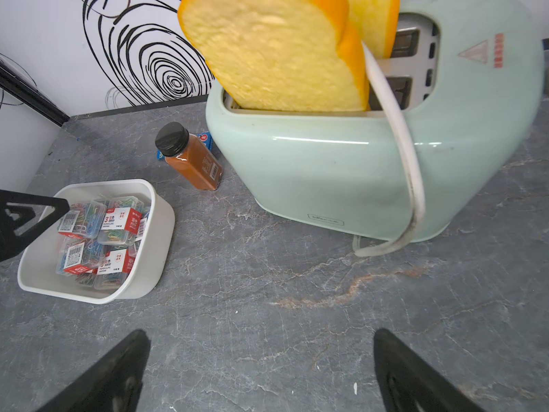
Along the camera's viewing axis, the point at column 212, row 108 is 0.193m out.
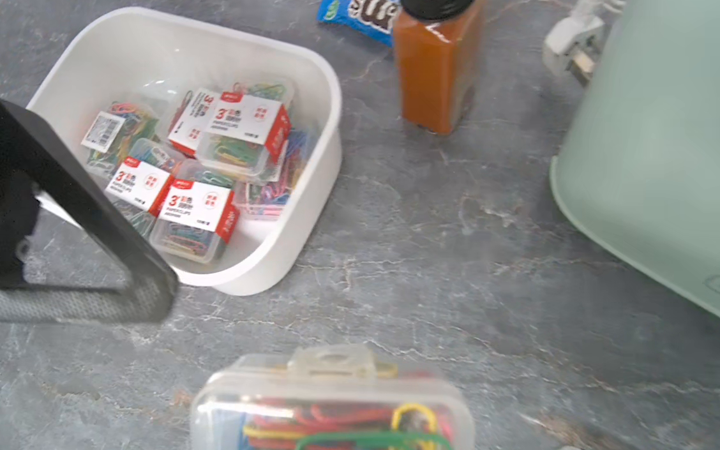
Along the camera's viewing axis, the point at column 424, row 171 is 0.318m out.
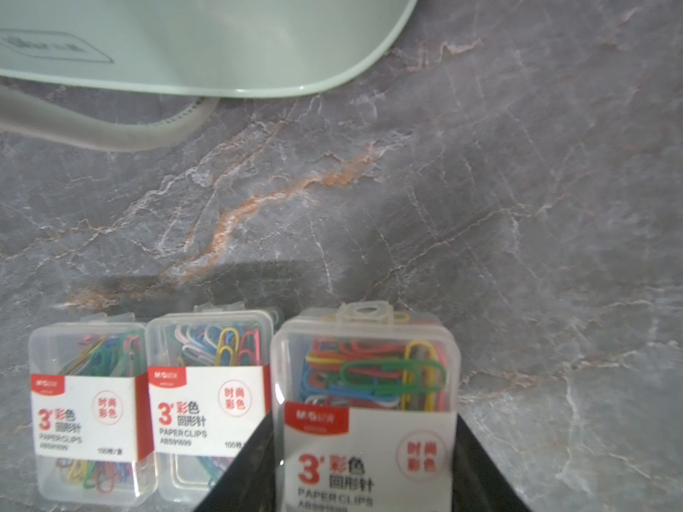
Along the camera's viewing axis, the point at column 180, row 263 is 0.141m out.
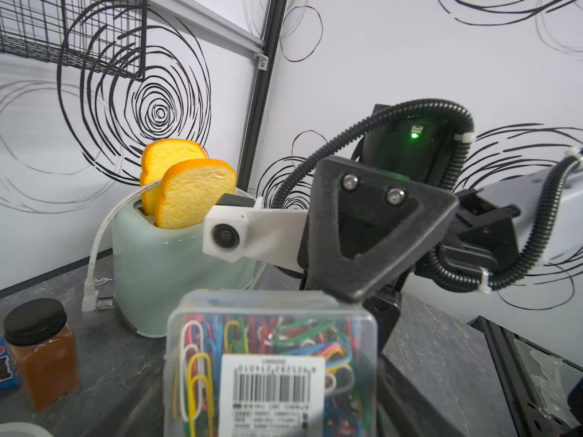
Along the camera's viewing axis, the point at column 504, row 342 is 0.569m out.
